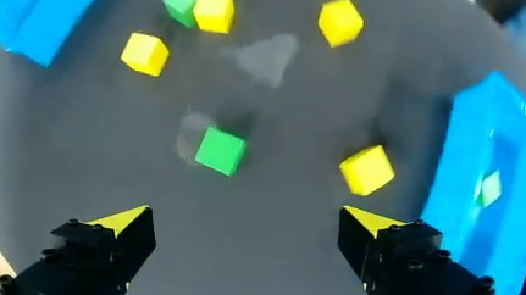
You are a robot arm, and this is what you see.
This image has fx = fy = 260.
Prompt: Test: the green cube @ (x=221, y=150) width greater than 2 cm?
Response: yes

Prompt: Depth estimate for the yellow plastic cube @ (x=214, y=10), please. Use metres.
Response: 0.223 m

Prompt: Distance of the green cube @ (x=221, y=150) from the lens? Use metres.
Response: 0.193 m

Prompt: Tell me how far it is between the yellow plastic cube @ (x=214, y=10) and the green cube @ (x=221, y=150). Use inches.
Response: 5.1 in

